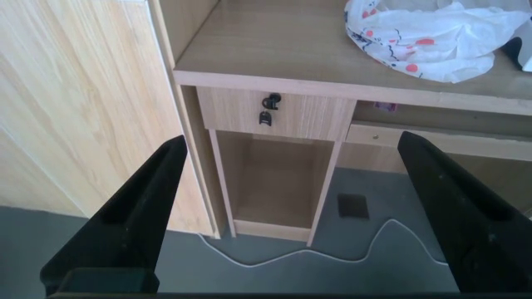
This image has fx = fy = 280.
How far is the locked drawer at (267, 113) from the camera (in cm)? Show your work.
True size: about 28.4 cm
Endpoints: (201, 108), (350, 120)
Apparent size = sqrt((350 - 201)^2 + (120 - 108)^2) = 149 px
Distance = focal length * true size / apparent size = 280 * 28.4 / 149 = 53.4 cm
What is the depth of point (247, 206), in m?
0.93
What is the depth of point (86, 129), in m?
0.60
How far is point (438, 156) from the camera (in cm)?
10.7
